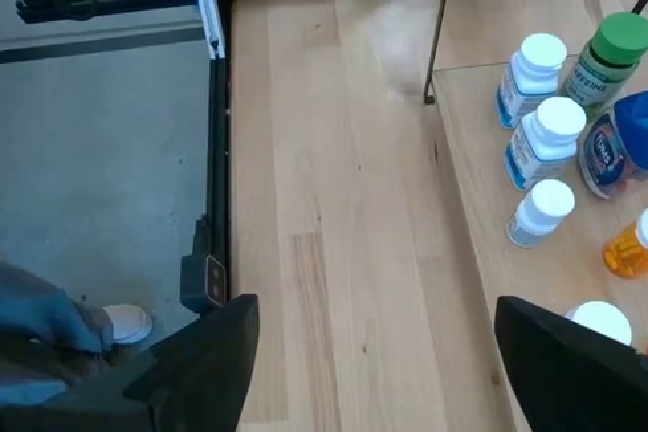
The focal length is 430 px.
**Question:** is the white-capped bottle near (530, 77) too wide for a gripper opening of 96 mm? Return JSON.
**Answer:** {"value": false}

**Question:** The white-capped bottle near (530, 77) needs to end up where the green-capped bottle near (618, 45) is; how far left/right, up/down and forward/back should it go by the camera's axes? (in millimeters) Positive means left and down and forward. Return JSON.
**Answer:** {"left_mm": -63, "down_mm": -18, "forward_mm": -26}

